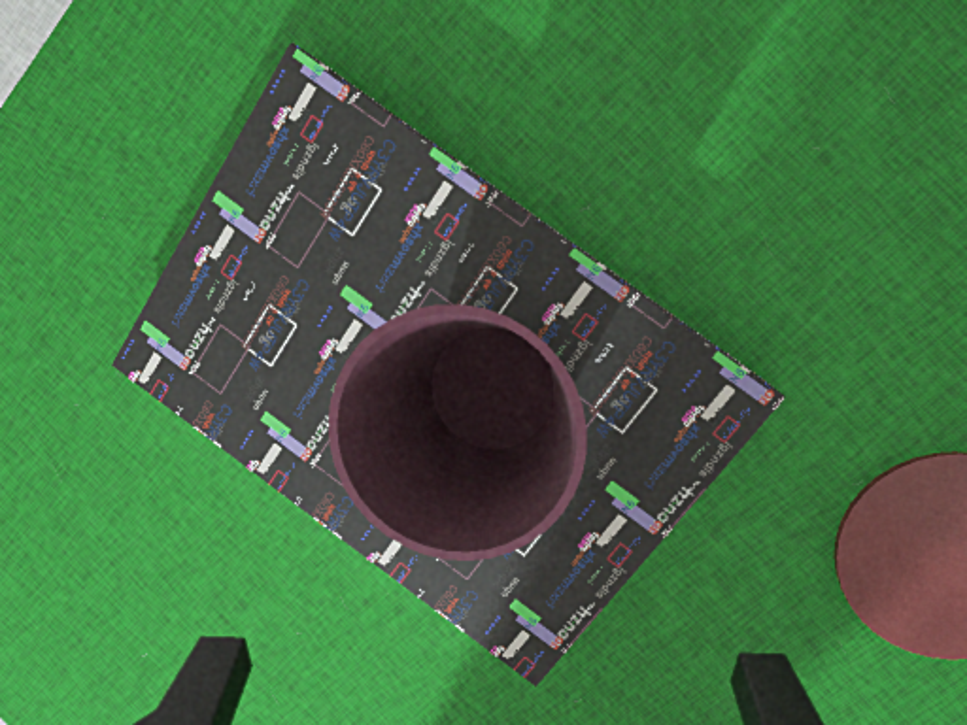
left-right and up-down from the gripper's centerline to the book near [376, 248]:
Left: 52 mm; up: 14 mm.
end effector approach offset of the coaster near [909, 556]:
126 mm.
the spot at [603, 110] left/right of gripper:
Right.
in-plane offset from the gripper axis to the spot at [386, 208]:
Left: 47 mm; up: 30 mm.
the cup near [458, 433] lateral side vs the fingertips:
Left.
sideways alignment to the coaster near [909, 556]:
Right: 177 mm.
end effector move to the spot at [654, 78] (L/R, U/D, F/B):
Right: 63 mm; up: 77 mm; forward: 216 mm.
